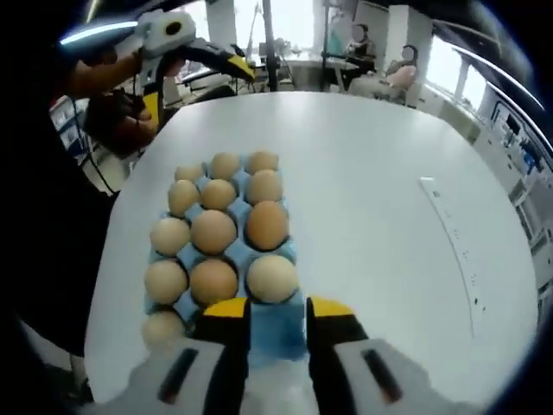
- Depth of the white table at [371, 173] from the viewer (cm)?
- Around 25.6 cm.
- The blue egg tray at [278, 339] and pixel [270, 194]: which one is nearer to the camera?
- The blue egg tray at [278, 339].
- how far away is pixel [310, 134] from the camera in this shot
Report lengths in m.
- Around 0.324 m.
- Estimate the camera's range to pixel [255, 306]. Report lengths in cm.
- Around 12.7 cm.
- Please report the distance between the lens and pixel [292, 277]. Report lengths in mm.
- Around 127 mm.
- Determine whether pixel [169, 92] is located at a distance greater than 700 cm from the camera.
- No.
